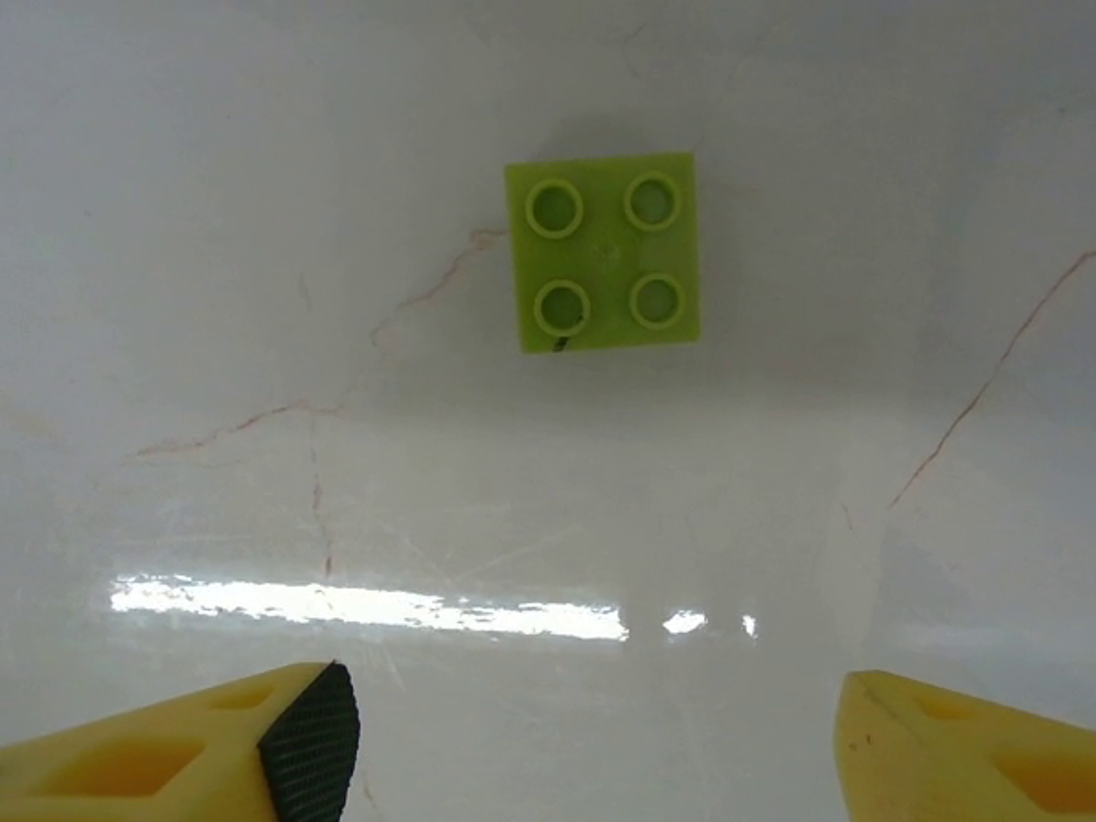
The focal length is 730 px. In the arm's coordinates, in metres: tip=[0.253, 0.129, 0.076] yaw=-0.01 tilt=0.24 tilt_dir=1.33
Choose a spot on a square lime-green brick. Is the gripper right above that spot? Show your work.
Square lime-green brick: at (602, 228)
Where the gripper would land: (577, 531)
Gap right in the picture ≈ 0.003 m
Gap up in the picture ≈ 0.061 m
Picture right, in the arm's axes = (cos(yaw), sin(yaw)) = (cos(-0.01), sin(-0.01)) = (1.000, -0.010)
Picture up, in the arm's axes = (-sin(yaw), cos(yaw)) = (0.010, 1.000)
Move = gap right × picture right + gap up × picture up = 0.003 × (1.000, -0.010) + 0.061 × (0.010, 1.000) = (0.004, 0.061) m
New position = tip + move = (0.253, 0.129) + (0.004, 0.061) = (0.257, 0.190) m
Distance to move = √(0.004² + 0.061²) = 0.061 m
Lined up (within 0.02 m)? 0.061 ≥ 0.02, so no
